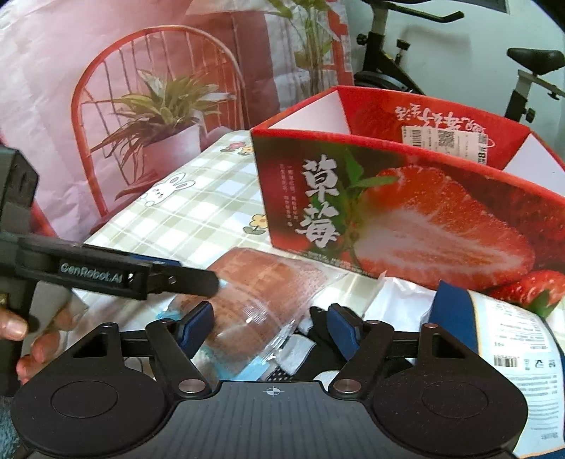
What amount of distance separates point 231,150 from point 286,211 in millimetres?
330

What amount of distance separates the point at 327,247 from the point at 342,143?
102mm

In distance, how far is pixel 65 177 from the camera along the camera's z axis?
1.244 ft

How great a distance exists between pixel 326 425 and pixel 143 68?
58.2 centimetres

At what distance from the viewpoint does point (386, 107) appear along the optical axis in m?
0.31

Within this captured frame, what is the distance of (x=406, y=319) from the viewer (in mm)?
186

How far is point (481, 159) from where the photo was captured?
0.877 ft

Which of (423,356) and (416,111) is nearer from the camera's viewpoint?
(423,356)

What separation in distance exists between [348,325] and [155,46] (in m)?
0.58

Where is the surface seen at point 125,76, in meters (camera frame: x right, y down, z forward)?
(-0.279, -0.328, 0.372)

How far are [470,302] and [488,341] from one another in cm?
3.0

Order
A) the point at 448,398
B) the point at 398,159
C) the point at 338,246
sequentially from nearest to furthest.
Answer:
the point at 448,398 → the point at 398,159 → the point at 338,246

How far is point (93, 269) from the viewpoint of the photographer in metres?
0.11

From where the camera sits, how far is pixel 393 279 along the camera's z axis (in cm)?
21.3

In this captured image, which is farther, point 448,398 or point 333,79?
point 333,79

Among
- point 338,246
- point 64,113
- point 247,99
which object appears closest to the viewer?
point 338,246

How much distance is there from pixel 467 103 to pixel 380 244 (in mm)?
1160

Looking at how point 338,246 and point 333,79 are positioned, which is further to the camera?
point 333,79

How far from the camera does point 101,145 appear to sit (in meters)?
0.41

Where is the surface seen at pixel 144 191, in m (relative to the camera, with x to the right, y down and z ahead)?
(-0.275, -0.121, 0.523)

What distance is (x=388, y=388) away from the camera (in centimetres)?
5.1

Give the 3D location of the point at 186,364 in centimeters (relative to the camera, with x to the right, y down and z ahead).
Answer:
(-2.3, 3.2, 6.5)

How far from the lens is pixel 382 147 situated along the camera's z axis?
15.0 cm
